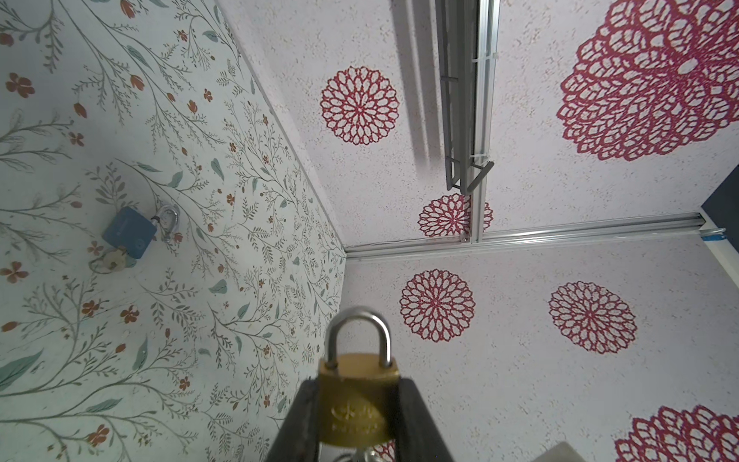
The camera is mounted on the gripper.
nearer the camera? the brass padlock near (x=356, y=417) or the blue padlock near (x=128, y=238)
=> Looking at the brass padlock near (x=356, y=417) and the blue padlock near (x=128, y=238), what sits nearer the lens is the brass padlock.
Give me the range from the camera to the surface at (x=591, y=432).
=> Along the camera's viewing axis, the surface at (x=591, y=432) is 59.0cm out.
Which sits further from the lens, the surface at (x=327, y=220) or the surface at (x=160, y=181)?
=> Seen from the camera, of the surface at (x=160, y=181) and the surface at (x=327, y=220) the further one is the surface at (x=327, y=220).
